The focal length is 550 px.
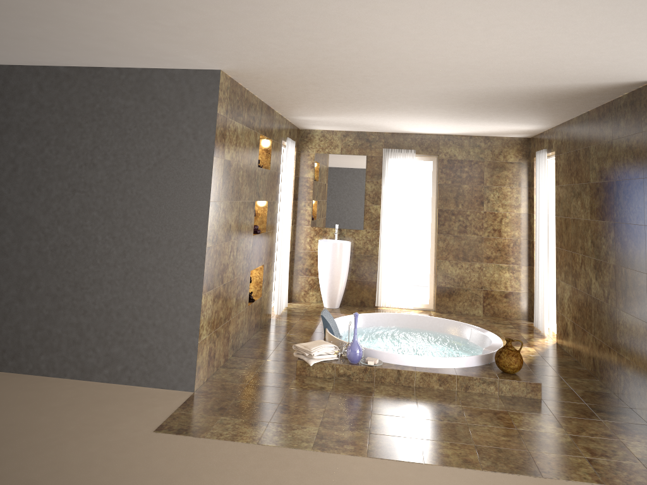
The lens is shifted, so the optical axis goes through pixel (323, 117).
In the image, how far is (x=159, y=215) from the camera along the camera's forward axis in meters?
4.37

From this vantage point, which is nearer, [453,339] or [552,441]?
[552,441]

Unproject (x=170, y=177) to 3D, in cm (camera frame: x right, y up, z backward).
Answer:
(-124, -49, -440)

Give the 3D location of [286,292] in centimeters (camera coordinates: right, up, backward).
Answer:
(-50, -236, -732)

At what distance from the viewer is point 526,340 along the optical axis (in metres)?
6.27

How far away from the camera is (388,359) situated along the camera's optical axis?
4714 mm

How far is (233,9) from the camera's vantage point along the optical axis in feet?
9.77

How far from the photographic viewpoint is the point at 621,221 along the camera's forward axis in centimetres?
458

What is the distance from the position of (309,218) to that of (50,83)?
4347 mm

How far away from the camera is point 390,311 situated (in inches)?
295

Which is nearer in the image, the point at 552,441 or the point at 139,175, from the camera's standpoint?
the point at 552,441

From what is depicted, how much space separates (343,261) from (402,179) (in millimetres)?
1434

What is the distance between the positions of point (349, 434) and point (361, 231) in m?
4.38

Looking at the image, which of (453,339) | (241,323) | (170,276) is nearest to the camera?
(170,276)

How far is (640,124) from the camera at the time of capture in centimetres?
427

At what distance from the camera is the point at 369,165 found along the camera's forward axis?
26.3 feet

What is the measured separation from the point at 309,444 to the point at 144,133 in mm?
2591

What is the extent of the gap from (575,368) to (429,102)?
9.61ft

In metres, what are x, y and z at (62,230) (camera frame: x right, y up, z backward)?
(-2.13, -0.92, -4.45)

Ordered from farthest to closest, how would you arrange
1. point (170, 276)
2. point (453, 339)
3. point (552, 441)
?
1. point (453, 339)
2. point (170, 276)
3. point (552, 441)

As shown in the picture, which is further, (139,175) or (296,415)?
(139,175)

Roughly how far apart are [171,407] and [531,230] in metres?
5.44

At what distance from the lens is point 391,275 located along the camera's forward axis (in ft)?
25.2
